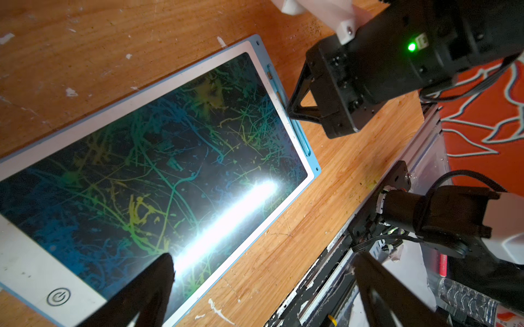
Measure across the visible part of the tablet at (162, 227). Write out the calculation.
Real size ≈ 19.3 cm
Edge pixels: (103, 109), (198, 299)
Apparent size = √((198 - 103)² + (299 - 109)²) = 212 px
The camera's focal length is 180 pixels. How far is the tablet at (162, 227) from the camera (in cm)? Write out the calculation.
Distance from the camera = focal length · real size / apparent size = 180 · 19.3 / 212 = 16.4 cm
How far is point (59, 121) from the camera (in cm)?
14.0
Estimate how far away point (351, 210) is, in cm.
31.8
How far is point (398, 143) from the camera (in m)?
0.38
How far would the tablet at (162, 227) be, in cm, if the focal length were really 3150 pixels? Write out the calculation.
Distance from the camera = focal length · real size / apparent size = 3150 · 19.3 / 212 = 286.8 cm
